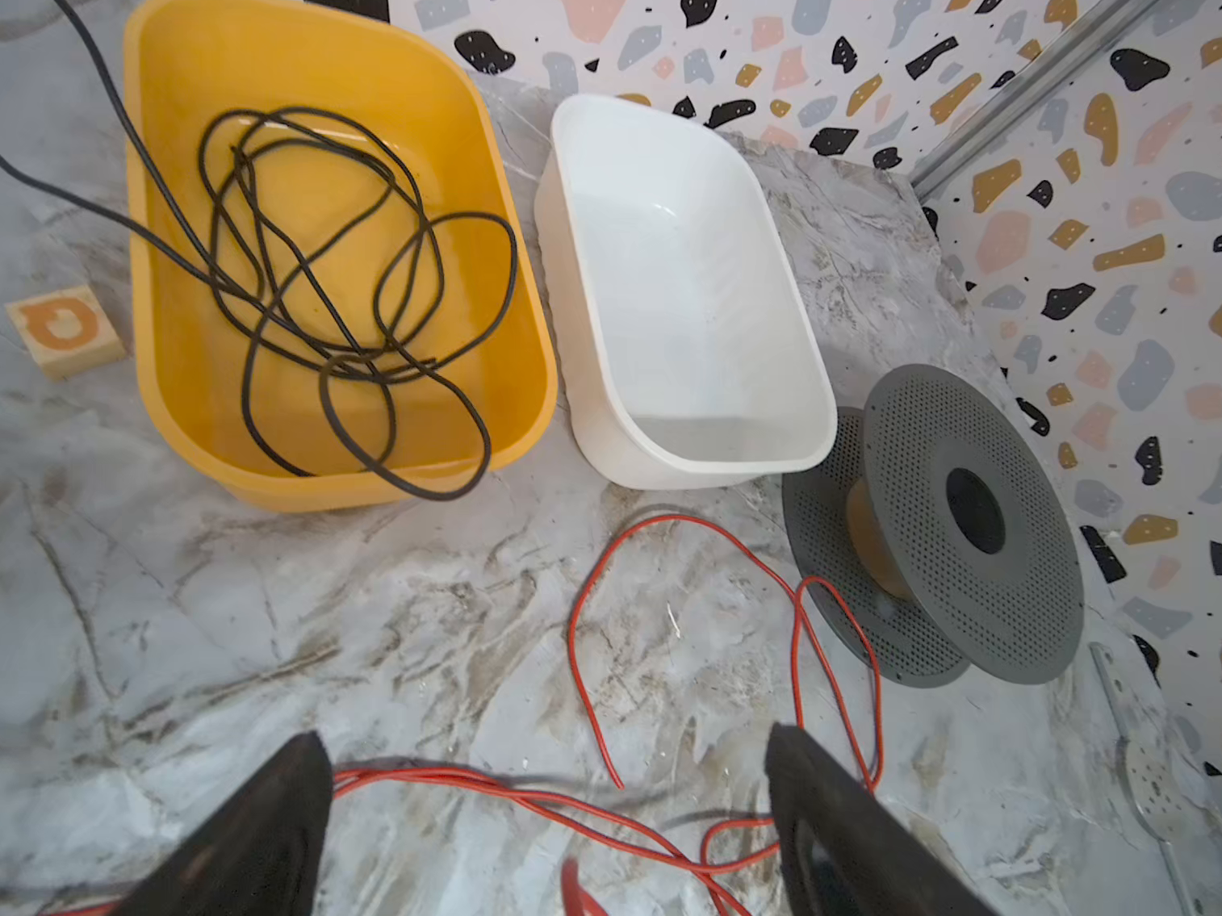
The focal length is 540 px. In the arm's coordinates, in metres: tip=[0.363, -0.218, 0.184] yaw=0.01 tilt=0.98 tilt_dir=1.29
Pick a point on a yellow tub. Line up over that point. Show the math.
Yellow tub: pixel (219, 46)
Spot straight below the gripper: (393, 758)
Offset right in the image ≈ -0.128 m
Offset up in the image ≈ 0.302 m
Image right, in the arm's axes = (cos(yaw), sin(yaw)) = (cos(0.01), sin(0.01)) = (1.000, 0.010)
Image up, in the arm's axes = (-sin(yaw), cos(yaw)) = (-0.010, 1.000)
Move = offset right × image right + offset up × image up = -0.128 × (1.000, 0.010) + 0.302 × (-0.010, 1.000) = (-0.131, 0.301) m
New position = tip + move = (0.363, -0.218) + (-0.131, 0.301) = (0.232, 0.083) m
Distance to move = √((-0.131)² + 0.301²) = 0.328 m
Already lined up (within 0.02 m)? 0.328 ≥ 0.02, so no
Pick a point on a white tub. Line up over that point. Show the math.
White tub: pixel (692, 369)
Spot straight below the gripper: (393, 758)
Offset right in the image ≈ 0.180 m
Offset up in the image ≈ 0.226 m
Image right, in the arm's axes = (cos(yaw), sin(yaw)) = (cos(0.01), sin(0.01)) = (1.000, 0.010)
Image up, in the arm's axes = (-sin(yaw), cos(yaw)) = (-0.010, 1.000)
Move = offset right × image right + offset up × image up = 0.180 × (1.000, 0.010) + 0.226 × (-0.010, 1.000) = (0.178, 0.228) m
New position = tip + move = (0.363, -0.218) + (0.178, 0.228) = (0.541, 0.010) m
Distance to move = √(0.178² + 0.228²) = 0.289 m
Already lined up (within 0.02 m)? 0.289 ≥ 0.02, so no
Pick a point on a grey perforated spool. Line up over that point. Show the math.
Grey perforated spool: pixel (1005, 598)
Spot straight below the gripper: (393, 758)
Offset right in the image ≈ 0.343 m
Offset up in the image ≈ 0.075 m
Image right, in the arm's axes = (cos(yaw), sin(yaw)) = (cos(0.01), sin(0.01)) = (1.000, 0.010)
Image up, in the arm's axes = (-sin(yaw), cos(yaw)) = (-0.010, 1.000)
Move = offset right × image right + offset up × image up = 0.343 × (1.000, 0.010) + 0.075 × (-0.010, 1.000) = (0.342, 0.078) m
New position = tip + move = (0.363, -0.218) + (0.342, 0.078) = (0.705, -0.140) m
Distance to move = √(0.342² + 0.078²) = 0.351 m
Already lined up (within 0.02 m)? 0.351 ≥ 0.02, so no
